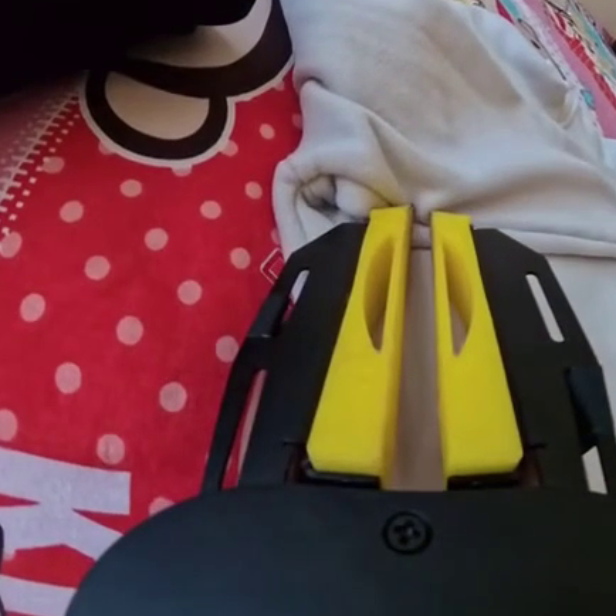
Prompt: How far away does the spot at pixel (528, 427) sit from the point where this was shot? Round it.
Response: Roughly 6 cm.

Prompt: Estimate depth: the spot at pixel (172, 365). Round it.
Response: I'd estimate 11 cm.

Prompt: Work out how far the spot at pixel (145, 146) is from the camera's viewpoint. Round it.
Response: Roughly 13 cm.

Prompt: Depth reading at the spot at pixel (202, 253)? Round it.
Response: Roughly 13 cm.

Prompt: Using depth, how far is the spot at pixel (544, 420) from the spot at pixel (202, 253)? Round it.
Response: Roughly 11 cm.

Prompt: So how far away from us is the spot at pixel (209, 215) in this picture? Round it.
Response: About 13 cm from the camera.

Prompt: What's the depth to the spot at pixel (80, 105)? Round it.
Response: It's 13 cm away.

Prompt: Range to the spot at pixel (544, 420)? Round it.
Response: I'd say 6 cm.

